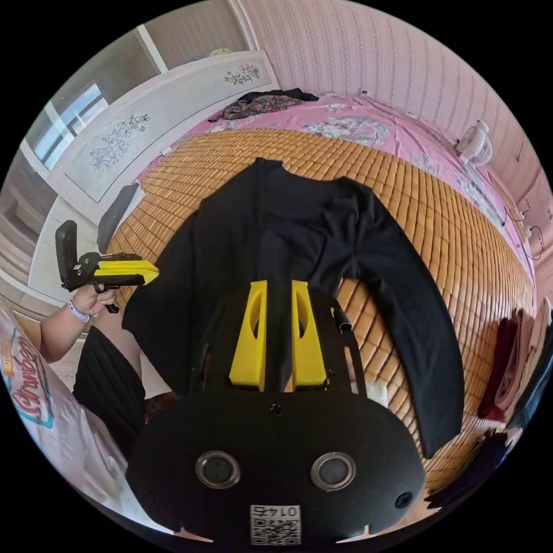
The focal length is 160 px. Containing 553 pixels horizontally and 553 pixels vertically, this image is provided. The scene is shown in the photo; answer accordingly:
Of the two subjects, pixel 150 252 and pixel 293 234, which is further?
pixel 150 252

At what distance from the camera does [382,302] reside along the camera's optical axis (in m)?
0.224

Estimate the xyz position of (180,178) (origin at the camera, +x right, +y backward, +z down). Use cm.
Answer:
(-36.4, -48.7, -39.2)

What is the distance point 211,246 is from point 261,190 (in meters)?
0.174

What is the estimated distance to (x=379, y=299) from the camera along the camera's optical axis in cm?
22.8

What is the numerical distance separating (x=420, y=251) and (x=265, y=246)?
310mm

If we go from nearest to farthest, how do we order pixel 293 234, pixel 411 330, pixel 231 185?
1. pixel 411 330
2. pixel 293 234
3. pixel 231 185

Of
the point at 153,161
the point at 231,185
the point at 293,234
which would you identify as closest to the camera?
the point at 293,234

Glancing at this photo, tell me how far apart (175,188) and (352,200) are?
1.881ft

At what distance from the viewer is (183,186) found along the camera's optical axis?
454 mm

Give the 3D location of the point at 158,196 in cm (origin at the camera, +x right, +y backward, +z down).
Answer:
(-45.2, -48.1, -32.9)

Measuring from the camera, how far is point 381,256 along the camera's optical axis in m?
0.251

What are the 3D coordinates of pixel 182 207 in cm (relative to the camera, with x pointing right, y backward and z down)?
(-27.4, -40.7, -21.8)

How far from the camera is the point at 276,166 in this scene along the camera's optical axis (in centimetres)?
38.3

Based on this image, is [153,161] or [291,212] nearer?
[291,212]

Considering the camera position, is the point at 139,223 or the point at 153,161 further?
the point at 153,161

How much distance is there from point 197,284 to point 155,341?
0.540 feet

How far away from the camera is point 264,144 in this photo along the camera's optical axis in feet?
1.501

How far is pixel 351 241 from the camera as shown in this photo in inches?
10.70

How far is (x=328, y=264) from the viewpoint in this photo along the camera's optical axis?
10.20 inches

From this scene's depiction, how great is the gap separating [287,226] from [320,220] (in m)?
0.069

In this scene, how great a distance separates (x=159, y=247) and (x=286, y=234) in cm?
34.7

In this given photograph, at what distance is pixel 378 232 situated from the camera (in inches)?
10.64
